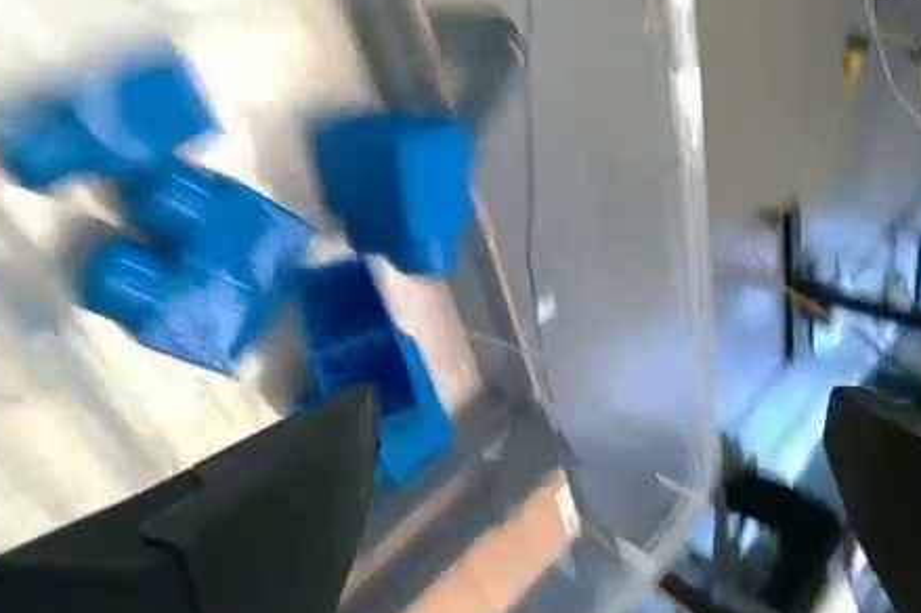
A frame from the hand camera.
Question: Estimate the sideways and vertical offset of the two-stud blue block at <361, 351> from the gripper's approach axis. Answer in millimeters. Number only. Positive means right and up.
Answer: [-89, -67]

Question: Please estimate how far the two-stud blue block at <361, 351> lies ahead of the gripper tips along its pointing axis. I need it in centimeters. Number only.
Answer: 18

